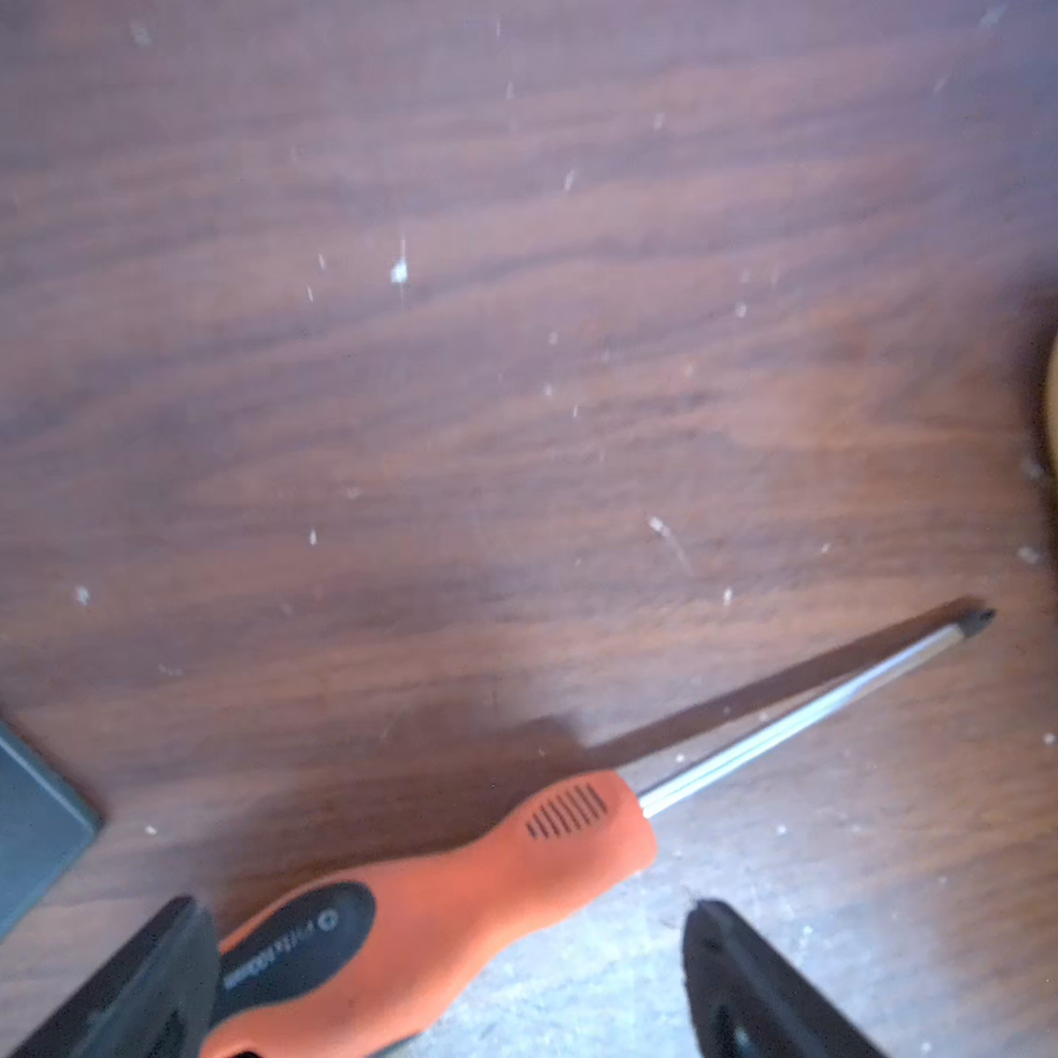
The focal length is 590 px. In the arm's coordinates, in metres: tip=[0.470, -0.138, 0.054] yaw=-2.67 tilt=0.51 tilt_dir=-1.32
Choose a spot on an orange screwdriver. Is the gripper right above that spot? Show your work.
Orange screwdriver: at (509, 852)
Spot straight below the gripper: (428, 852)
Gap right in the image ≈ 0.016 m
Gap up in the image ≈ 0.000 m
Image right, in the arm's axes = (cos(yaw), sin(yaw)) = (cos(-2.67), sin(-2.67)) = (-0.891, -0.454)
Image up, in the arm's axes = (-sin(yaw), cos(yaw)) = (0.454, -0.891)
Move = gap right * image right + gap up * image up = 0.016 * (-0.891, -0.454) + 0.000 * (0.454, -0.891) = (-0.014, -0.007) m
New position = tip + move = (0.470, -0.138) + (-0.014, -0.007) = (0.456, -0.145) m
Length of the move = sqrt((-0.014)^2 + (-0.007)^2) = 0.016 m
Lined up (within 0.02 m)? 0.016 < 0.02, so yes
